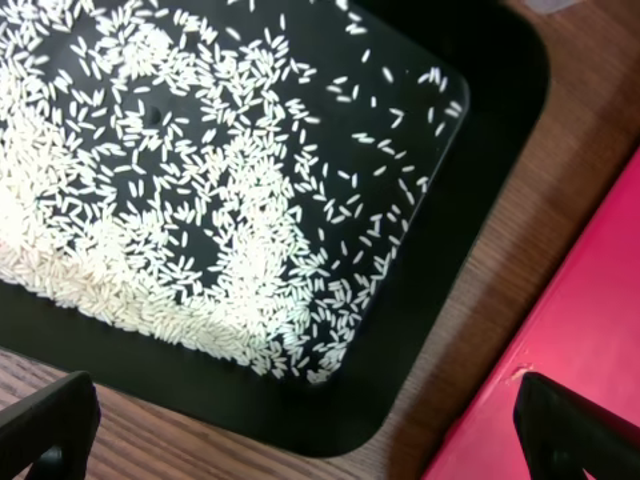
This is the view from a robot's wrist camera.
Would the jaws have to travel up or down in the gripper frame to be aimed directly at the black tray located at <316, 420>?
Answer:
down
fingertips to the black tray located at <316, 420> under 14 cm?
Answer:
yes
